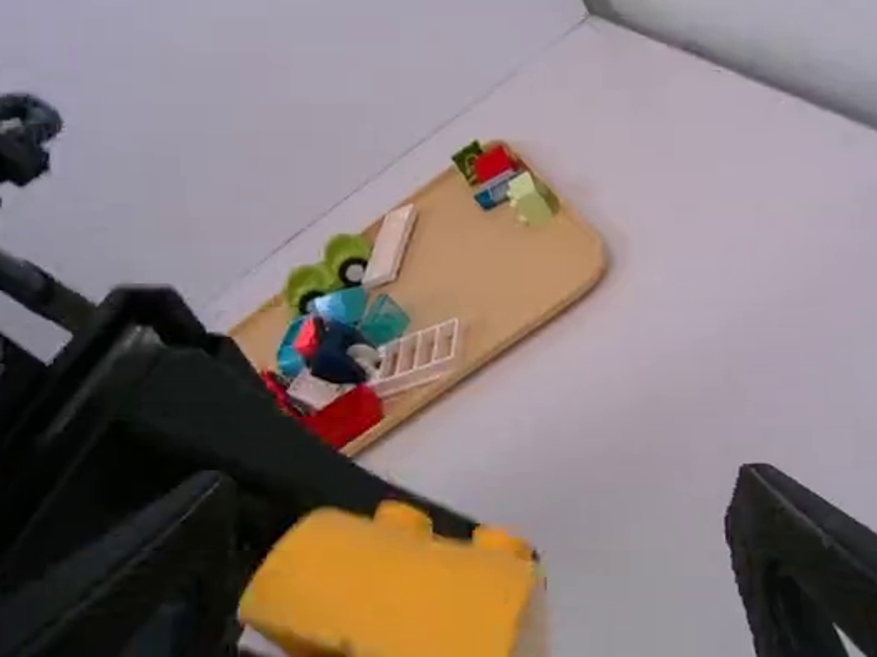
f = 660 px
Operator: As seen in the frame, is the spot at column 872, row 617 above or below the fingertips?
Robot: below
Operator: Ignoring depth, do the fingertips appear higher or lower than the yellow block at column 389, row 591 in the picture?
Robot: higher
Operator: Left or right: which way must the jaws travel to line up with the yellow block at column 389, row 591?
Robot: left
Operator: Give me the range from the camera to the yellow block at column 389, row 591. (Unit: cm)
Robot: 8
